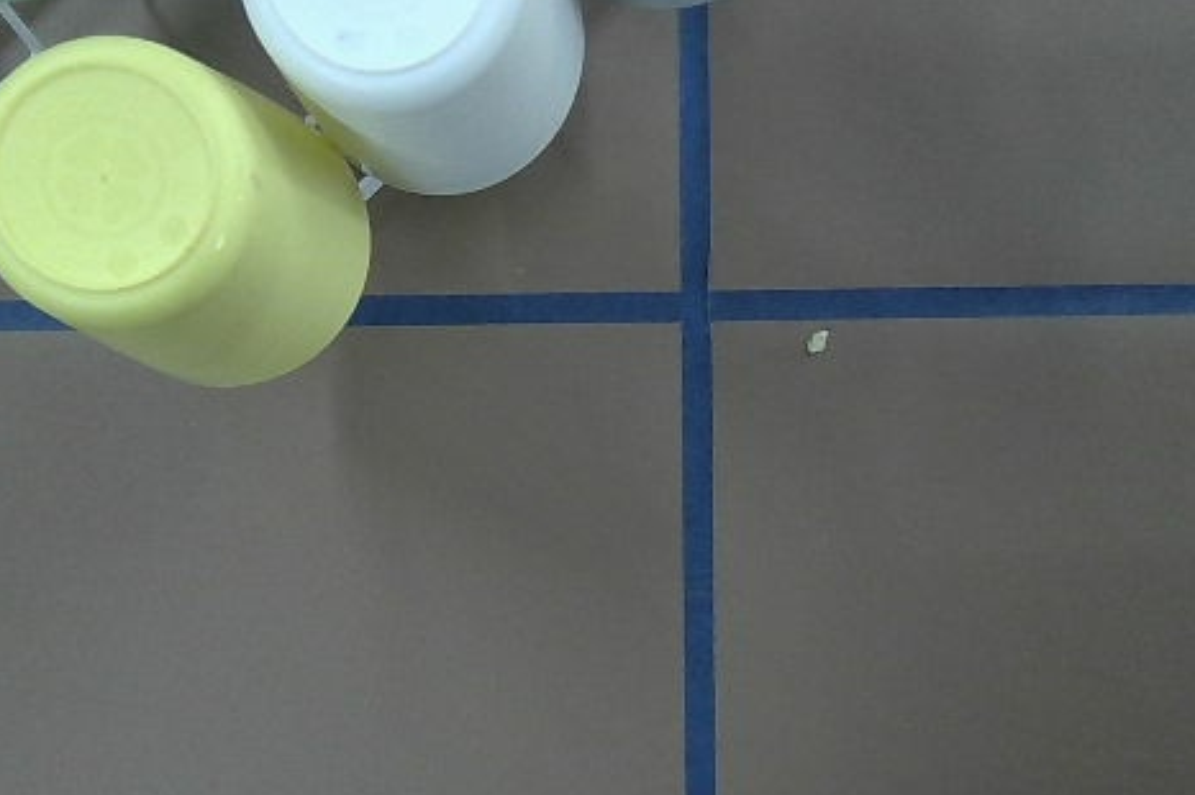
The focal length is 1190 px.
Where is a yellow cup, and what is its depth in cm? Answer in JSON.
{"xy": [155, 203], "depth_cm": 23.1}
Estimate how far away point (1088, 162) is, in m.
0.382
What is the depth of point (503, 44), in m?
0.239
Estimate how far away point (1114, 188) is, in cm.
38.2
